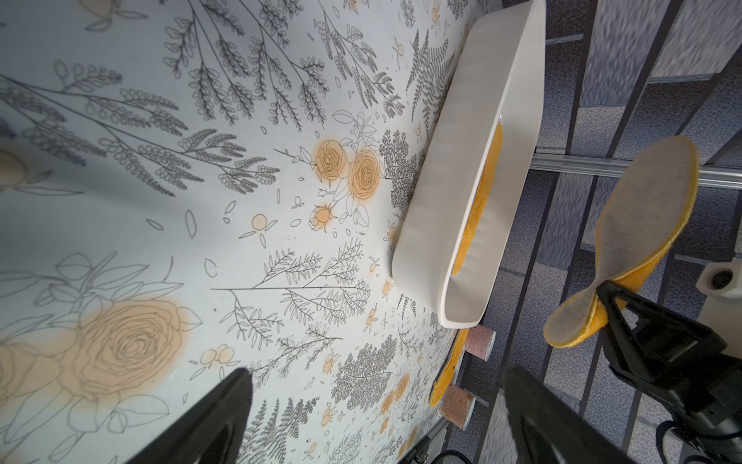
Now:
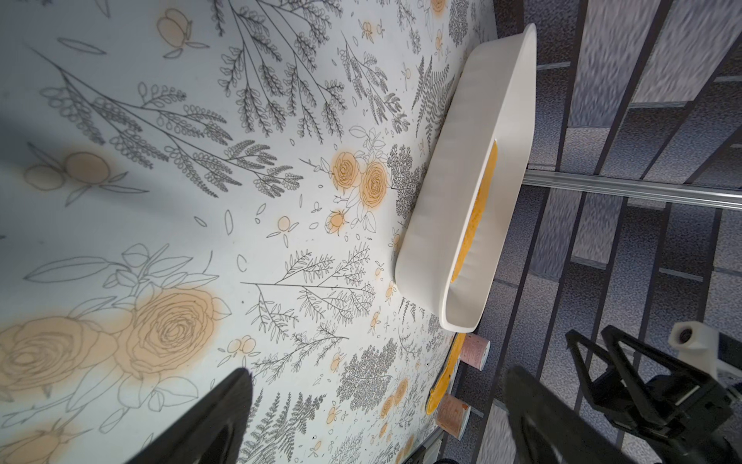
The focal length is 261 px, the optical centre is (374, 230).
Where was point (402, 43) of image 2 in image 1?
[393, 15]
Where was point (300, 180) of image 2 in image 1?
[277, 173]
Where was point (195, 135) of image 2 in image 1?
[139, 125]
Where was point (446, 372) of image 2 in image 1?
[451, 364]
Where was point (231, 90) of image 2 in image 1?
[182, 70]
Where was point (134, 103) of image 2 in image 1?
[52, 87]
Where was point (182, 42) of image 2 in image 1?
[110, 10]
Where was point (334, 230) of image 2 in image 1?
[320, 226]
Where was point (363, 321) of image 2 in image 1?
[357, 319]
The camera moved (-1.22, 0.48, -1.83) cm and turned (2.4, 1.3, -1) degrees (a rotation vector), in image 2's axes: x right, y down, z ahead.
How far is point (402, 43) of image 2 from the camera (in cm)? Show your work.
In image 1: (393, 15)
Lens distortion: small, but non-square pixels can throw off triangulation
Estimated depth ~ 23.1 cm
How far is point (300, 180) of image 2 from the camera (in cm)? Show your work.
In image 1: (277, 173)
Lens distortion: small
With the camera's turn undone = (277, 173) rotated by (-2.4, -1.3, 1) degrees = (272, 182)
Parallax in x = 272 - 300 = -28 px
Pixels from centre = 272 - 374 = -102 px
Depth = (focal length * move right - pixels from centre * move ahead) / parallax = (261 * (-1.22) - (-102) * (-1.83)) / (-28) = (-318.42 - 186.66) / (-28) = -505.08 / (-28) = 18.0 cm
